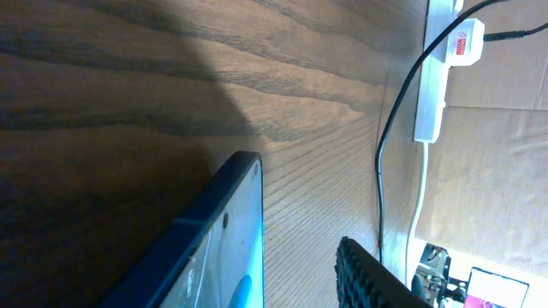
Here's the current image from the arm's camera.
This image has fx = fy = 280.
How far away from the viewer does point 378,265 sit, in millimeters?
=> 73 millimeters
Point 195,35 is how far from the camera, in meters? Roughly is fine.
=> 0.08 meters
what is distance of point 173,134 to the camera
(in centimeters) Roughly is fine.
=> 8 centimeters
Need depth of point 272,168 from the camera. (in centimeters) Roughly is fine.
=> 12 centimeters
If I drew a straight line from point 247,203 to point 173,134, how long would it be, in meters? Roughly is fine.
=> 0.03 meters
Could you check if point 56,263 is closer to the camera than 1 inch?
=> no
